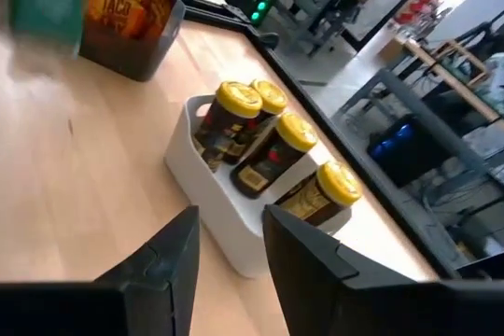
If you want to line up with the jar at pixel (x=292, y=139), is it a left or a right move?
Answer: Right, I think.
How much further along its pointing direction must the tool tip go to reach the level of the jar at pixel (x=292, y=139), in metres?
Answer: Close to 0.208 metres.
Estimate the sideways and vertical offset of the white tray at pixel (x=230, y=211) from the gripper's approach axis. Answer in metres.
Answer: Shift 0.011 metres right and 0.087 metres down.
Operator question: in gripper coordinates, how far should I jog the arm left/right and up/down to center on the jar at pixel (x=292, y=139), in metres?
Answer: Move the gripper 0.077 metres right and 0.028 metres down.
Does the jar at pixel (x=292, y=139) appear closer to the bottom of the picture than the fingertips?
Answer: No.
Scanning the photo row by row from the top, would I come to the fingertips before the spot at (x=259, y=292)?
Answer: Yes.
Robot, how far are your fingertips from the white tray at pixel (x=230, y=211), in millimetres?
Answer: Distance is 185 millimetres.
